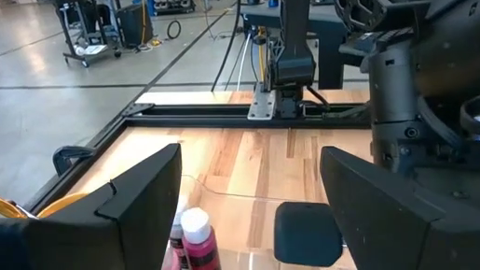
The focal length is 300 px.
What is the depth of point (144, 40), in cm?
456.1
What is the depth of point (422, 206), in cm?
6.3
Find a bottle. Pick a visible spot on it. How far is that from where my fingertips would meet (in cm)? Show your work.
Where the fingertips would meet: pixel (252, 157), depth ≈ 11.0 cm
Bottle: pixel (199, 243), depth ≈ 27.1 cm
Forward = object depth - fingertip depth = 27.1 - 11.0 = 16.1 cm
Right of the fingertips ≈ -3.2 cm
Down from the fingertips ≈ 10.6 cm
Total distance = √(forward² + right² + down²) = √(16.1² + (-3.2)² + 10.6²) = 19.5 cm
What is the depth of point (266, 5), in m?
1.055
